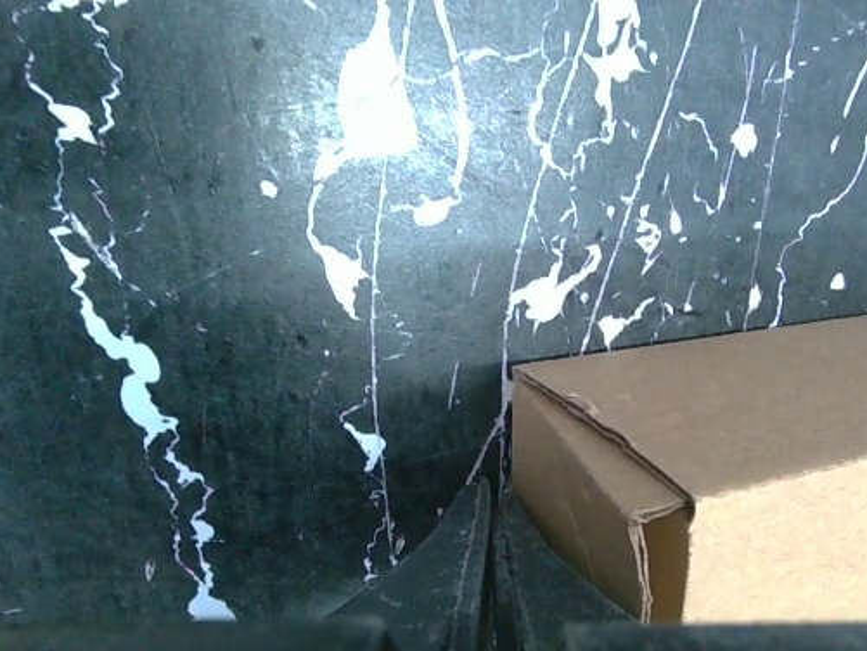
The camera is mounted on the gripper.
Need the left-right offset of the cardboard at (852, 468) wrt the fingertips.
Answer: Roughly 57 mm to the right for the cardboard at (852, 468).
